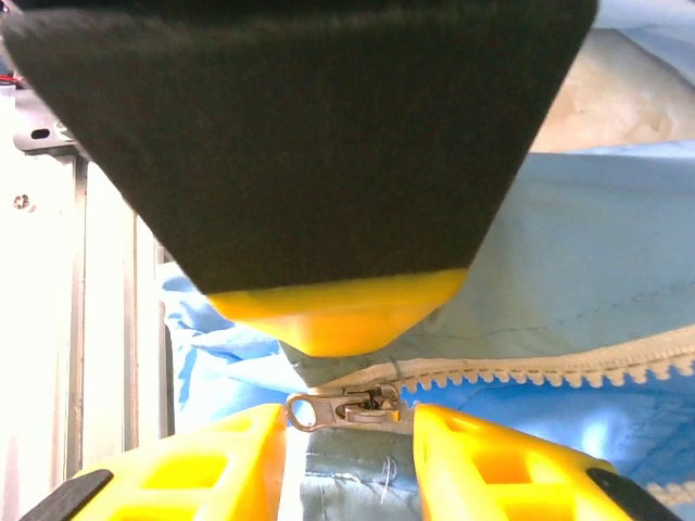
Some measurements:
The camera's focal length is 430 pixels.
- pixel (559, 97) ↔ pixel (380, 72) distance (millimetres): 254
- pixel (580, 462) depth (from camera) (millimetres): 64
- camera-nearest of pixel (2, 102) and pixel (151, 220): pixel (151, 220)
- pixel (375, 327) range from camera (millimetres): 72
